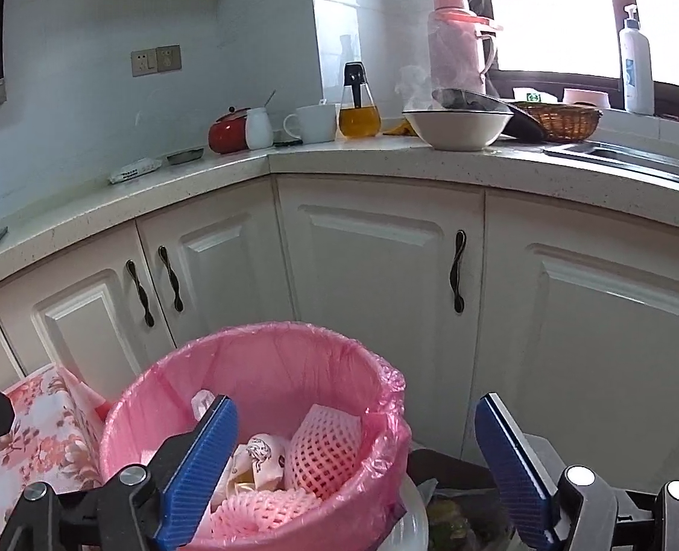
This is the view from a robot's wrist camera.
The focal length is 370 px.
The surface at (627, 76) — depth?
[A] 59 centimeters
[B] 98 centimeters
Answer: [A] 59 centimeters
By what amount is the surface at (660, 286) deeper than the surface at (552, 459)?
[A] 23 centimeters
[B] 50 centimeters
Answer: [A] 23 centimeters
Range to the surface at (622, 440)?
[A] 39 centimeters
[B] 25 centimeters
Answer: [A] 39 centimeters
How far is the surface at (636, 466) from me, looking through this camera?
[A] 23 centimeters
[B] 37 centimeters
[C] 61 centimeters
[D] 14 centimeters
Answer: [B] 37 centimeters
